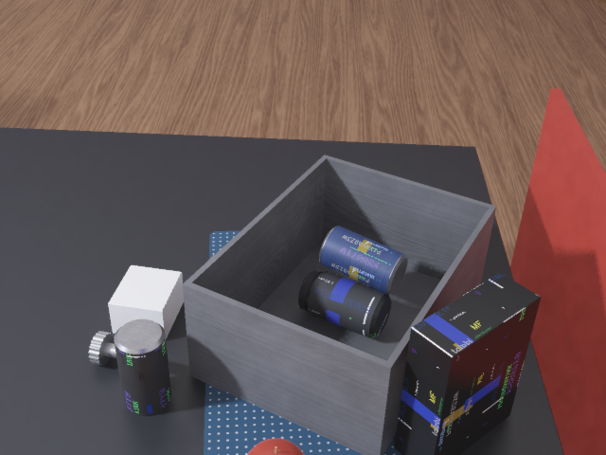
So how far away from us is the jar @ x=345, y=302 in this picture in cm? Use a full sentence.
The distance from the camera to the jar @ x=345, y=302 is 116.9 cm.
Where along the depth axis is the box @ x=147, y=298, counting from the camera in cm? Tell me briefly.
The box @ x=147, y=298 lies at roughly 117.4 cm from the camera.
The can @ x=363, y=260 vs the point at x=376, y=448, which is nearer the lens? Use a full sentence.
Of the can @ x=363, y=260 and the point at x=376, y=448, nearest the camera position is the point at x=376, y=448.
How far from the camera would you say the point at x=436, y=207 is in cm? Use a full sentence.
The distance between the lens and the point at x=436, y=207 is 124.8 cm.
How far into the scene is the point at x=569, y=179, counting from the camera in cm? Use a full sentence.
From where the picture was taken, the point at x=569, y=179 is about 148.5 cm away.
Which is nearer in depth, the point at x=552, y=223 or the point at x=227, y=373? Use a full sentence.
Looking at the point at x=552, y=223 and the point at x=227, y=373, the camera sits closer to the point at x=227, y=373.
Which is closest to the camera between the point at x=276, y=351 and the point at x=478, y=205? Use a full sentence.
Between the point at x=276, y=351 and the point at x=478, y=205, the lens is nearest to the point at x=276, y=351.
